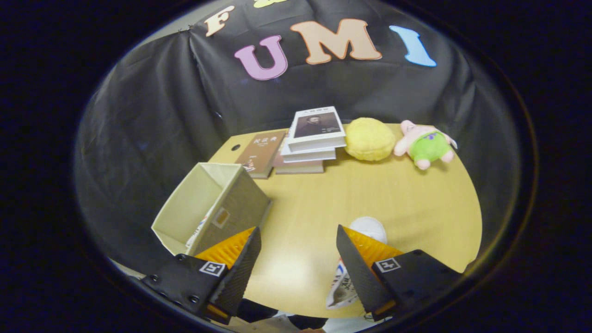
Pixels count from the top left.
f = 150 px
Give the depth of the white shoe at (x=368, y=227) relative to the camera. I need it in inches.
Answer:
9.9 in
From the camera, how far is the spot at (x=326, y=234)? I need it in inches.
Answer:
11.6 in
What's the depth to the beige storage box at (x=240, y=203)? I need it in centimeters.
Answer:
28.8 cm
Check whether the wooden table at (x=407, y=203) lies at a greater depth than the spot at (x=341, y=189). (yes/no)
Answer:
no
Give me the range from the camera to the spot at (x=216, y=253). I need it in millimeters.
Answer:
85 mm
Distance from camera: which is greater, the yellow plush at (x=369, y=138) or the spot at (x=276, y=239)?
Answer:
the yellow plush at (x=369, y=138)
